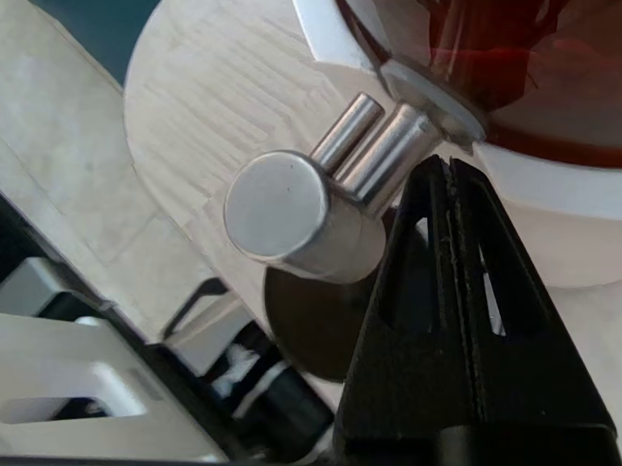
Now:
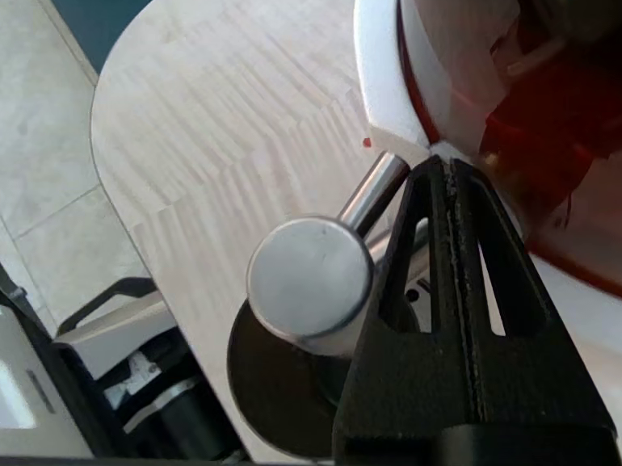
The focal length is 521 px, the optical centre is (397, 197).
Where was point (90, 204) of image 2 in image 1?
[162, 220]
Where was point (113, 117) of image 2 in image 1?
[144, 130]
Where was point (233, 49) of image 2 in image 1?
[234, 39]
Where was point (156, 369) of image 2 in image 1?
[254, 355]
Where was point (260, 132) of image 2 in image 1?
[275, 111]
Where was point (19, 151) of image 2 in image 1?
[91, 187]
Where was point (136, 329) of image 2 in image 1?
[226, 323]
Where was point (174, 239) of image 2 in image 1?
[222, 227]
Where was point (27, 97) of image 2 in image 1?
[85, 137]
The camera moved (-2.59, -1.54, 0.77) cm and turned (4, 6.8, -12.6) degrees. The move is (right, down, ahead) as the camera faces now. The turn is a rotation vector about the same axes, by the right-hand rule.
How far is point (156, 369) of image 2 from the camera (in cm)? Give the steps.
In image 1: (254, 355)
Lens distortion: small
Corrected for the turn = (254, 355) rotated by (-4, -6.8, 12.6) degrees = (143, 359)
Shift in x = 143 - 156 = -13 px
Pixels from centre = 143 - 397 = -254 px
Depth = (focal length · move right - pixels from centre · move ahead) / shift = (521 · (-2.59) - (-254) · 0.77) / (-13) = (-1349.39 - (-195.58)) / (-13) = -1153.81 / (-13) = 88.8 cm
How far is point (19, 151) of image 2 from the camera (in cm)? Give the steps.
In image 1: (91, 187)
Lens distortion: small
Corrected for the turn = (91, 187) rotated by (-4, -6.8, 12.6) degrees = (10, 145)
Shift in x = 10 - 19 = -9 px, too small to triangulate
Estimated depth ≈ 135.8 cm
